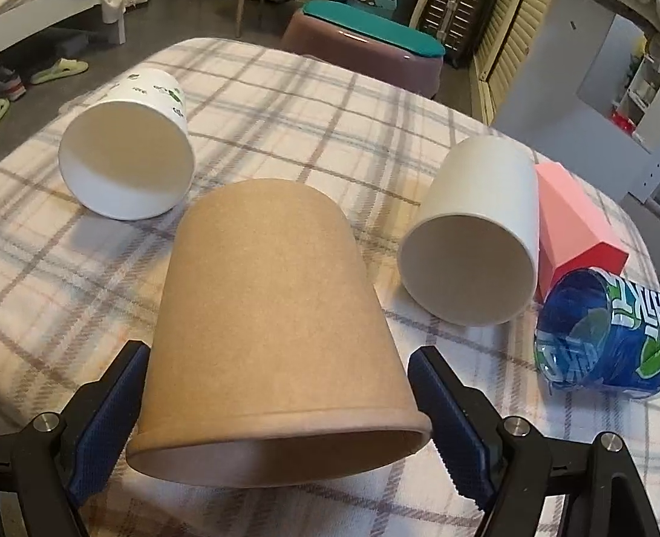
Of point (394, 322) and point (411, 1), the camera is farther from point (411, 1).
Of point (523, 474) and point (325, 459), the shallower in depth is point (523, 474).
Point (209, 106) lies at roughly 0.264m from the camera.
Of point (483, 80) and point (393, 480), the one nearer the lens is point (393, 480).
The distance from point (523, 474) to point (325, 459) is 0.075m.
